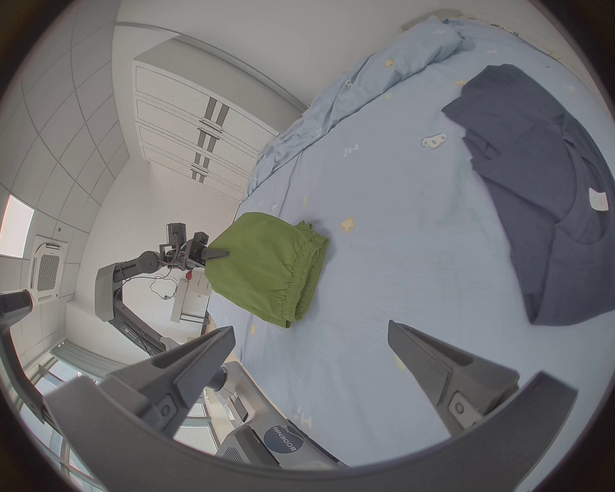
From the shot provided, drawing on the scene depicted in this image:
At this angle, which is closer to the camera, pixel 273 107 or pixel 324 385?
pixel 324 385

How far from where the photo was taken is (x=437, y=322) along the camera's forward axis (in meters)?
0.156

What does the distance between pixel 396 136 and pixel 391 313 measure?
0.358m

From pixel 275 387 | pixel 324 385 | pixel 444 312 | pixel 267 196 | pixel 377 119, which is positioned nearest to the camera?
pixel 444 312

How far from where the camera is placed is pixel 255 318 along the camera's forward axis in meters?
0.490

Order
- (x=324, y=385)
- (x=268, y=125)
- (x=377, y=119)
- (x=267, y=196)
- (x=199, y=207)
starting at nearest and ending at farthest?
(x=324, y=385)
(x=377, y=119)
(x=267, y=196)
(x=268, y=125)
(x=199, y=207)

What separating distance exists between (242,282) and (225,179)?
6.815 feet

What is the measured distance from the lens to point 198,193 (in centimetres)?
228.9

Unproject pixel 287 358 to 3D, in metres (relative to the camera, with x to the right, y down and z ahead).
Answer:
(-0.043, 0.246, 0.322)

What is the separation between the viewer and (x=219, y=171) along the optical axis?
1792 millimetres

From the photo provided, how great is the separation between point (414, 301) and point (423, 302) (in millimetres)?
11

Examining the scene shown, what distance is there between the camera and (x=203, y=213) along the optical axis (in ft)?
7.635

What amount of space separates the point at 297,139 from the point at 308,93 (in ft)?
3.531

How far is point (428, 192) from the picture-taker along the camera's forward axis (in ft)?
0.710

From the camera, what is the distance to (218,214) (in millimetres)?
2408

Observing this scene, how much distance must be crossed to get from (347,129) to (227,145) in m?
1.441

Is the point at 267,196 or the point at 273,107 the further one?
the point at 273,107

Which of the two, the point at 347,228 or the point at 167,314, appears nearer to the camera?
the point at 347,228

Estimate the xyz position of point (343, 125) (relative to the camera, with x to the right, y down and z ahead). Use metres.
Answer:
(0.130, -0.425, 0.493)

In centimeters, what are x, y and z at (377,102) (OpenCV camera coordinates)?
(22.1, -45.0, 39.0)

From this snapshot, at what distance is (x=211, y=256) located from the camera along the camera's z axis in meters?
0.359

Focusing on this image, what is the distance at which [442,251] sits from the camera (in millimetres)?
179

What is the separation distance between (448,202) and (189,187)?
2.985m
